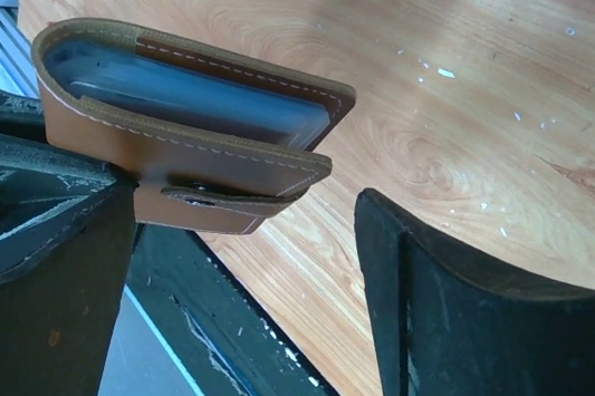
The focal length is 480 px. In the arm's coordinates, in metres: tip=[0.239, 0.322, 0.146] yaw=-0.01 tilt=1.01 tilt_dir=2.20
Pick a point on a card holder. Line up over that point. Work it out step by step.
Card holder: at (185, 148)
Where the gripper would land: (244, 192)
Offset right in the picture ~ 0.006 m, after correcting for the viewing angle (in raw pixels, the point is left of the landing spot)
Offset up in the picture ~ 0.017 m
Picture right, in the arm's axes = (cos(yaw), sin(yaw)) = (cos(-0.01), sin(-0.01)) = (1.000, -0.010)
Picture up, in the arm's axes = (-sin(yaw), cos(yaw)) = (0.010, 1.000)
Move = offset right * picture right + offset up * picture up = 0.006 * (1.000, -0.010) + 0.017 * (0.010, 1.000) = (0.006, 0.017) m
Goal = tip + move = (0.239, 0.322) + (0.006, 0.017) = (0.245, 0.339) m
Distance to move = sqrt(0.006**2 + 0.017**2) = 0.018 m
Already lined up (within 0.02 m)? 0.018 < 0.02, so yes
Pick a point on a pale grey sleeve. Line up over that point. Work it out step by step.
Pale grey sleeve: at (174, 92)
Where the gripper would land: (244, 192)
Offset right in the picture ~ 0.007 m, after correcting for the viewing angle (in raw pixels, the point is left of the landing spot)
Offset up in the picture ~ 0.032 m
Picture right, in the arm's axes = (cos(yaw), sin(yaw)) = (cos(-0.01), sin(-0.01)) = (1.000, -0.010)
Picture up, in the arm's axes = (-sin(yaw), cos(yaw)) = (0.010, 1.000)
Move = offset right * picture right + offset up * picture up = 0.007 * (1.000, -0.010) + 0.032 * (0.010, 1.000) = (0.007, 0.032) m
Goal = tip + move = (0.239, 0.322) + (0.007, 0.032) = (0.246, 0.354) m
Distance to move = sqrt(0.007**2 + 0.032**2) = 0.033 m
Already lined up (within 0.02 m)? 0.033 >= 0.02, so no
